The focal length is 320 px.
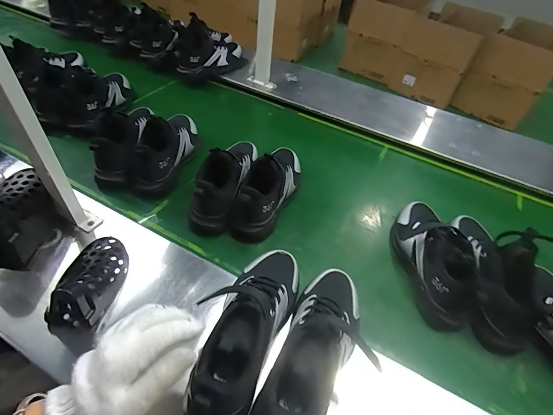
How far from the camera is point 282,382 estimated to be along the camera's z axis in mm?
319

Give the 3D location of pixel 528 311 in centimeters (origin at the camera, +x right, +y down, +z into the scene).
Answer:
(34.8, 14.3, 43.7)

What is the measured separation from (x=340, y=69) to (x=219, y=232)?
2.384 metres

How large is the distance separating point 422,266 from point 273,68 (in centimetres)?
77.9

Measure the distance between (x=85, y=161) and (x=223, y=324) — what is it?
0.590 meters

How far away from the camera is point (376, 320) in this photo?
1.856 ft

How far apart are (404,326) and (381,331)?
0.128 feet

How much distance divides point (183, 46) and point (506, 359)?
1.033 m

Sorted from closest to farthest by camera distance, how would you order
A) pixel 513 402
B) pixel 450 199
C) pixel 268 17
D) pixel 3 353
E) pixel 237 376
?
pixel 237 376, pixel 513 402, pixel 450 199, pixel 268 17, pixel 3 353

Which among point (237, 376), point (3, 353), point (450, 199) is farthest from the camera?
point (3, 353)

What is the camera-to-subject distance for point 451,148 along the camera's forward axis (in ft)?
2.800

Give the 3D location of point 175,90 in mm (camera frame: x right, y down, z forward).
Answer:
(-300, -349, 941)

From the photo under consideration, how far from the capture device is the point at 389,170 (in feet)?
2.568

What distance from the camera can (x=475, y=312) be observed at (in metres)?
0.464

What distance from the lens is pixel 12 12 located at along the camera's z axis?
131.8cm

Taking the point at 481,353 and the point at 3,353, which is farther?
the point at 3,353

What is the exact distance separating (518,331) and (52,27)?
1.622m

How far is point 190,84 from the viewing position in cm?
95.3

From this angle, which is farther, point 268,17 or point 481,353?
point 268,17

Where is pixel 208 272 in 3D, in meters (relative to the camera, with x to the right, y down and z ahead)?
(-0.112, 0.107, 0.517)

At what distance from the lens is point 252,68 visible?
1.022 meters

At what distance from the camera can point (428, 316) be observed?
1.744 ft
